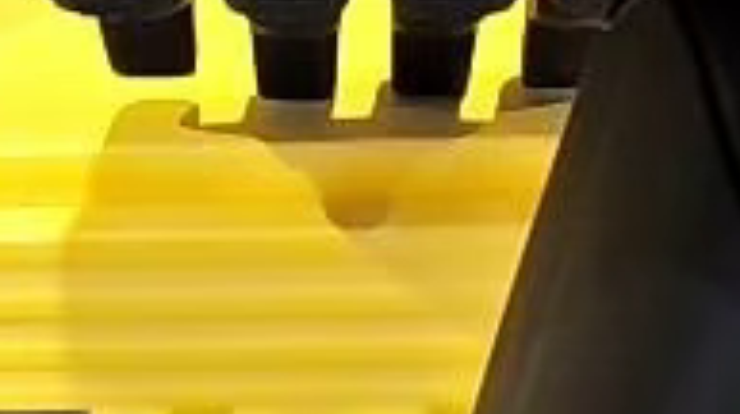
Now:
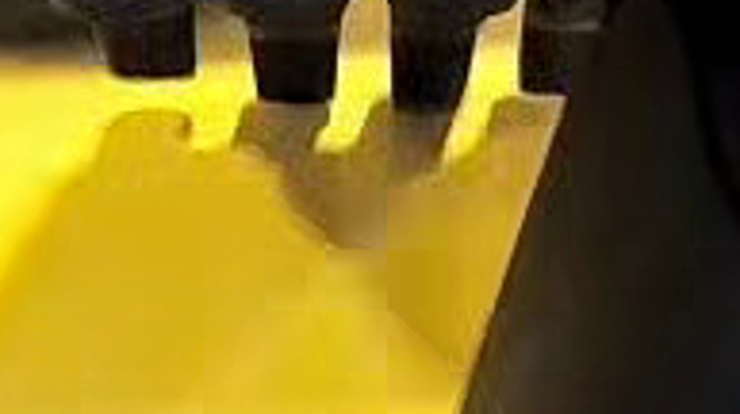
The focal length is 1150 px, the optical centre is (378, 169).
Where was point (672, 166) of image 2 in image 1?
on the gripper
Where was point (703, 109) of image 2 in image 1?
on the gripper
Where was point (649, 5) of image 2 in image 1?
on the gripper
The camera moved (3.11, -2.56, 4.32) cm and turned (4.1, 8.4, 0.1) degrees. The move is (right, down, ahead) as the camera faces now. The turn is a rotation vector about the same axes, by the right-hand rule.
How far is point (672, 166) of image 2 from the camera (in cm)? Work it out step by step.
In image 1: it moves with the camera, so can't triangulate
Depth by eye ≈ 6.9 cm
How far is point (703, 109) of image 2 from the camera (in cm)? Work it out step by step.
In image 1: it moves with the camera, so can't triangulate
Depth by eye ≈ 6.7 cm
